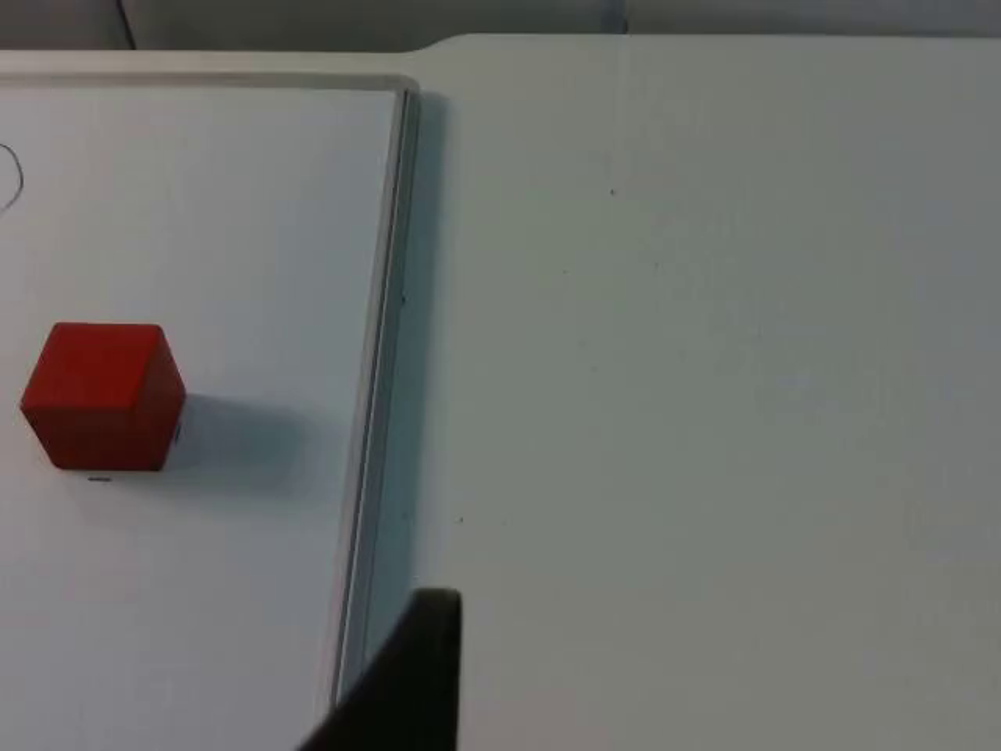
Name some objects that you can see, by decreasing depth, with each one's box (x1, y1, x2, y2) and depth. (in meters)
- red cube: [20, 322, 185, 471]; 0.417 m
- whiteboard: [0, 78, 402, 751]; 0.407 m

